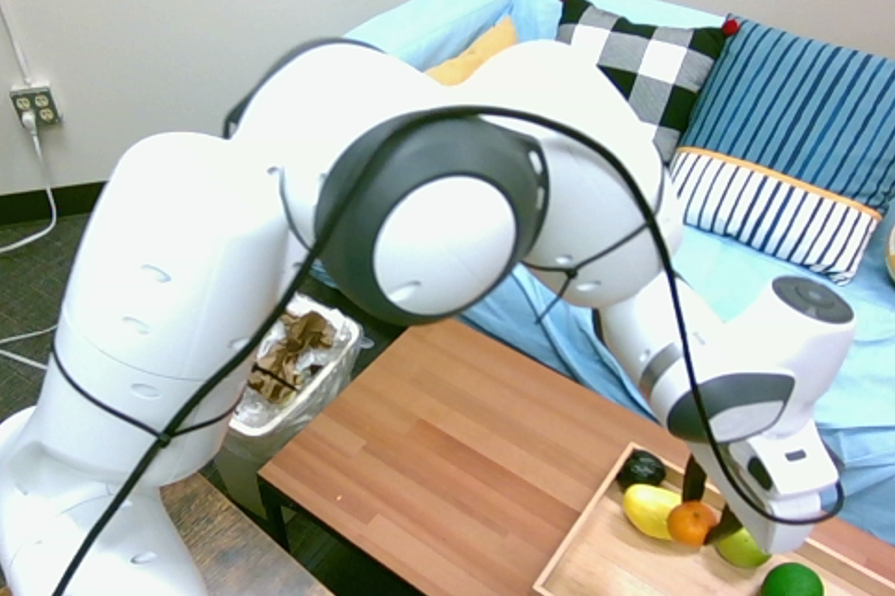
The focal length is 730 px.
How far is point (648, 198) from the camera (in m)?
0.442
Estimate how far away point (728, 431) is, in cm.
62.2
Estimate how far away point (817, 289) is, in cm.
60.5
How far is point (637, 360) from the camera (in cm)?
64.8
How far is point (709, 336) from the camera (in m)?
0.611
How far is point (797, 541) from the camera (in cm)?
69.8
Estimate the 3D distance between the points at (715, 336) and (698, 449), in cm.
22.8
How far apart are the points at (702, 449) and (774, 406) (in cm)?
18.1
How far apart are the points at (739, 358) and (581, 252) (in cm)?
23.1
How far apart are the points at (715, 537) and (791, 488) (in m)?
0.173
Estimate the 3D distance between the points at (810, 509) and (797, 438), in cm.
6.6
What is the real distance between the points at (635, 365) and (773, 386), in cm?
10.8
